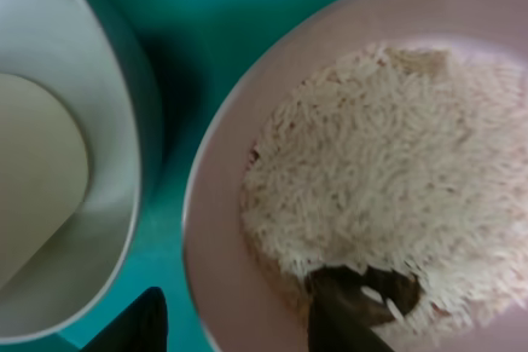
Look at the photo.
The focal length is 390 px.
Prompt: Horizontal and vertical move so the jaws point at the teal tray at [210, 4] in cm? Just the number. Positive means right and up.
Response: -0.8, 6.6

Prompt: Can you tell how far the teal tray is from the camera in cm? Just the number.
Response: 12.1

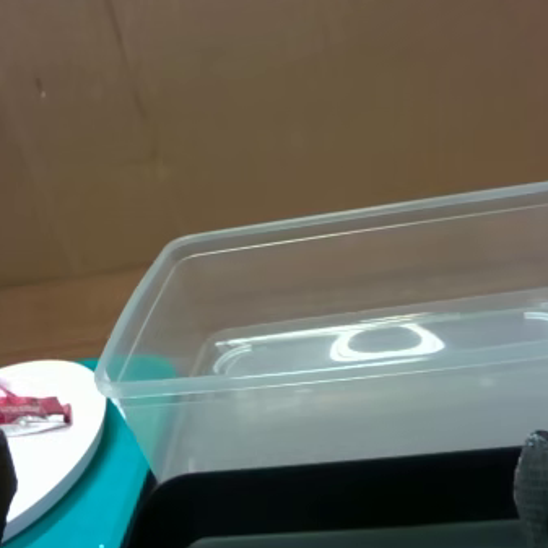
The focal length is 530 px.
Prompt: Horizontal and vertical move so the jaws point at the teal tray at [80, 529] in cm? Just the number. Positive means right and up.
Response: -10.9, -20.2

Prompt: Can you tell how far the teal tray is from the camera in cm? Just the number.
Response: 31.2

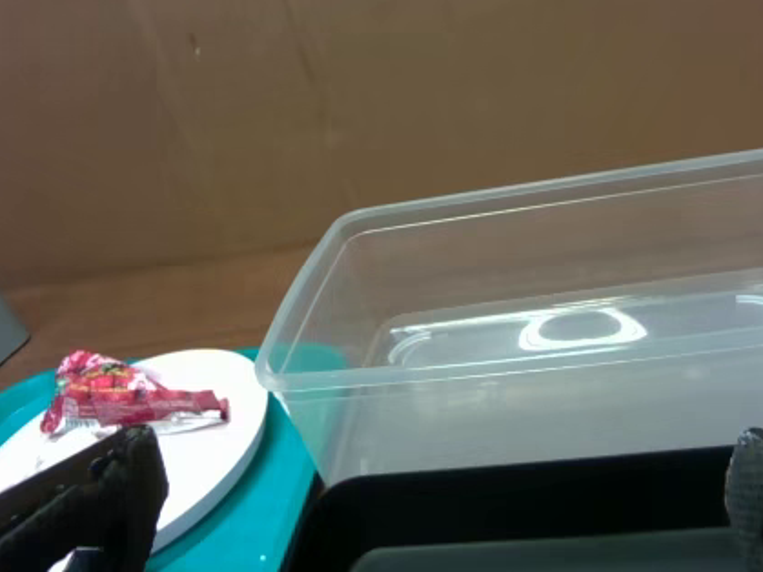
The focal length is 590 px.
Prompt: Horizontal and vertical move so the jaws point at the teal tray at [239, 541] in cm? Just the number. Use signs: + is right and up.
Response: -10.8, -20.2

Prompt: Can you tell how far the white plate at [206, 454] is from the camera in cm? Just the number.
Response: 36.2

